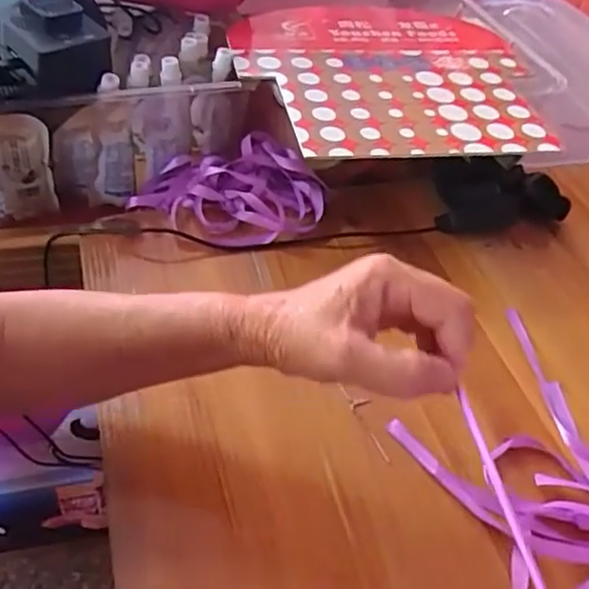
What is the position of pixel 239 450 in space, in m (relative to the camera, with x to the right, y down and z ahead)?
(-0.037, 0.104, 0.441)

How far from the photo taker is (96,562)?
3.534 ft

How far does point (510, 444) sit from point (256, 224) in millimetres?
276

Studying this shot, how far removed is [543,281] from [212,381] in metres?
0.31

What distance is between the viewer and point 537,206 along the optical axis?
630 millimetres

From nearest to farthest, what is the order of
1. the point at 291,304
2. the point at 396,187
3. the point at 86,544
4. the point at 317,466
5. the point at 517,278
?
the point at 291,304, the point at 317,466, the point at 517,278, the point at 396,187, the point at 86,544

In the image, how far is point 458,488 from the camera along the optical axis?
430 millimetres

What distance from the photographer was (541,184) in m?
0.64

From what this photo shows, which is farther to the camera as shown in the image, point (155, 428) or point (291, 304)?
point (155, 428)

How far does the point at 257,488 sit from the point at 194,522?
0.04 m

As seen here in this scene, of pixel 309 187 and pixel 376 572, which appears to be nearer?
pixel 376 572

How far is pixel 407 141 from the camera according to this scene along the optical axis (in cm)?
53.1

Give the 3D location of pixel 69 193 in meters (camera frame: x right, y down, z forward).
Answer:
(-0.233, -0.105, 0.660)

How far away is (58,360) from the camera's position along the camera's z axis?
1.241ft

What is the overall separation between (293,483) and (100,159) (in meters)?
0.36

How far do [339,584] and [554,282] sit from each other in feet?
1.09

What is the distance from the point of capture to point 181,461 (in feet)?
1.44

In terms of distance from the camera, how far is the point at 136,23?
0.65 m

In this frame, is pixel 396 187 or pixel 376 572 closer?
pixel 376 572

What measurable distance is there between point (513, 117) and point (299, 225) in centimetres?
21.3

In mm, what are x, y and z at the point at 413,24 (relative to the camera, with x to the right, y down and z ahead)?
(127, -290, 691)

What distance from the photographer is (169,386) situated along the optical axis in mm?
459

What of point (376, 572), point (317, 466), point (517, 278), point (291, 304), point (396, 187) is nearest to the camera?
point (291, 304)
